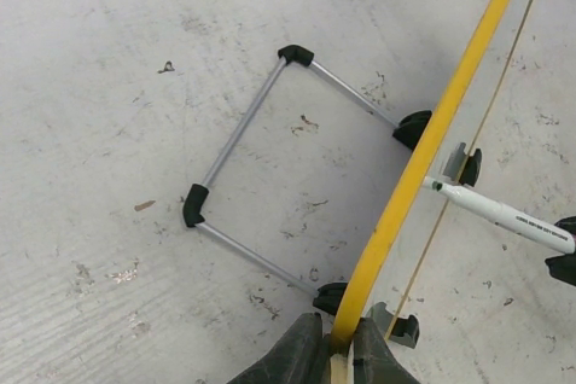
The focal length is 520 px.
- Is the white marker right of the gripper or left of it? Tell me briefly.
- Relative to my fingers, the white marker is on my right.
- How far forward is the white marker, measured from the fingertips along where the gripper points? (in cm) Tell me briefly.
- The gripper's remaining advance to be level with the white marker is 8.3 cm.
